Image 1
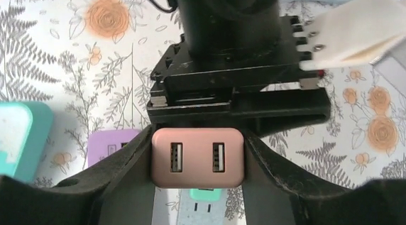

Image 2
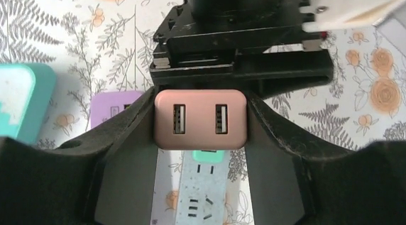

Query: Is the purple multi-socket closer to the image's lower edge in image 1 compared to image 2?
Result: yes
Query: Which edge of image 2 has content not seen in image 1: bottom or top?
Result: bottom
